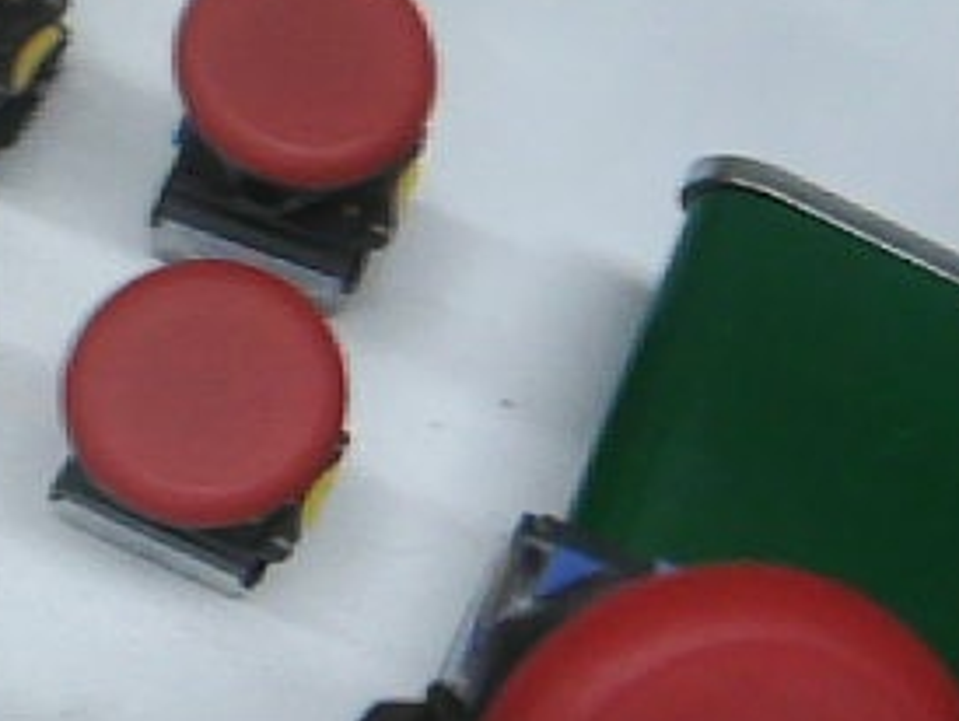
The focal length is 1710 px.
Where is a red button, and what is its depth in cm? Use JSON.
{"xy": [299, 57], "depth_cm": 25.6}
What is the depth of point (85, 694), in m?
0.295
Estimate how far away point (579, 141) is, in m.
0.349
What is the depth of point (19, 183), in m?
0.312
